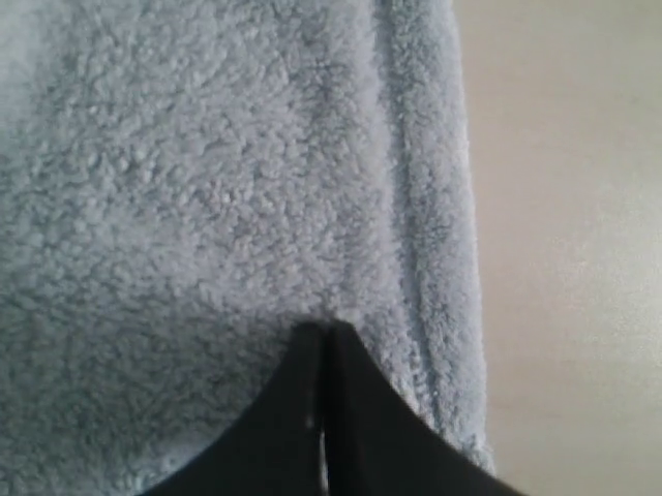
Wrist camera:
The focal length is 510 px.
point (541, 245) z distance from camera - 14 centimetres
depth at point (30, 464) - 11 centimetres
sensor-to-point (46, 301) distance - 11 centimetres
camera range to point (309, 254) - 12 centimetres
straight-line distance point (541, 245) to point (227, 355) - 9 centimetres
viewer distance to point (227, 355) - 12 centimetres
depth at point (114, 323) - 11 centimetres
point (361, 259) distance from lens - 12 centimetres
